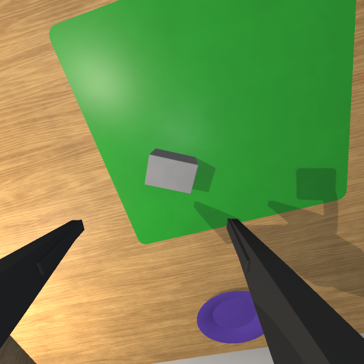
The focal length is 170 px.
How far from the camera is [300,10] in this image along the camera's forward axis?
210mm

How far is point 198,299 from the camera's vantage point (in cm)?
38.2

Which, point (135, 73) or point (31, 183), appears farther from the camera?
point (31, 183)

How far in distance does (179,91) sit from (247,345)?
62.2cm

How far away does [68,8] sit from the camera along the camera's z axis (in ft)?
0.692

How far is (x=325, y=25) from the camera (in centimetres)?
21.5

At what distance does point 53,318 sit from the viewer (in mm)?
405

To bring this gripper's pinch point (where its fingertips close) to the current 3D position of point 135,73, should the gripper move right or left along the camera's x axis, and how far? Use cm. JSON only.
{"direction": "left", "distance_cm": 4.6}

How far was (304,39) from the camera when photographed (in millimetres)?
220

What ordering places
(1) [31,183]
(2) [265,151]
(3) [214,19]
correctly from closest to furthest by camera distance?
1. (3) [214,19]
2. (2) [265,151]
3. (1) [31,183]

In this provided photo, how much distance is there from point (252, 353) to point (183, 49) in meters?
0.685

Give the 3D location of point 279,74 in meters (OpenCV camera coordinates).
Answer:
(0.136, -0.150, 0.233)

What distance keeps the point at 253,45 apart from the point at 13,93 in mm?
346

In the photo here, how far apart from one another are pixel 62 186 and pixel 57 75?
17.0 cm

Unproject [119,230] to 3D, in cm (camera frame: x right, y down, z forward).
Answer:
(-11.9, 9.3, 32.1)

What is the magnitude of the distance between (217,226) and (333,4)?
347mm

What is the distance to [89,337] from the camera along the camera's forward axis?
0.428 m

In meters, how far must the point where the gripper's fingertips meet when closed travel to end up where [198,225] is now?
0.207

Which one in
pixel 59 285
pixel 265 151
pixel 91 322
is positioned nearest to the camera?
pixel 265 151

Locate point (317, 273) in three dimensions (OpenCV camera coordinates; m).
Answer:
(0.287, 0.195, 0.355)

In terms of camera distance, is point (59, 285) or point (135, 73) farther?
point (59, 285)

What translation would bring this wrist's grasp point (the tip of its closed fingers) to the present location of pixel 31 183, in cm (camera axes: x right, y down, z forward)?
(-24.2, -2.7, 16.9)

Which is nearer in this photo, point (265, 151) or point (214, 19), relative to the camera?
point (214, 19)

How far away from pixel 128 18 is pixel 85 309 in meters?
0.566

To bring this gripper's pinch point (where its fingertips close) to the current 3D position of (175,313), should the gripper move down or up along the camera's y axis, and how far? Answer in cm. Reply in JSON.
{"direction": "down", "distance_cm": 28.2}

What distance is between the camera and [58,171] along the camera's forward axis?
0.282 m

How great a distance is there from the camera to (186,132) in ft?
0.849
